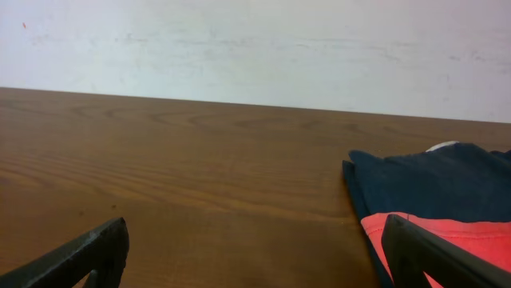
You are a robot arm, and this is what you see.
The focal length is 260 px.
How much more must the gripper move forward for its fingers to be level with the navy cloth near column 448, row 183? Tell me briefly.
198 mm ahead.
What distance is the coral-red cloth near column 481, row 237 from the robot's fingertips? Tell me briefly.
About 293 mm.
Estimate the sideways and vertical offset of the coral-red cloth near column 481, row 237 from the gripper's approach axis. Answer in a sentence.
It's 232 mm to the right and 125 mm down in the gripper's frame.
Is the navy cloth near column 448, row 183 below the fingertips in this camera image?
No.
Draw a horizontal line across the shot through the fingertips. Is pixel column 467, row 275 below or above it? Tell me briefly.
In the shot, pixel column 467, row 275 is below the fingertips.
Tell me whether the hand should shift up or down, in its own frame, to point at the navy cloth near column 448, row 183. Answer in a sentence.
For pointing at the navy cloth near column 448, row 183, the required vertical shift in gripper coordinates is down.
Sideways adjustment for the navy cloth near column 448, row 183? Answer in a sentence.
My estimate is 240 mm to the right.
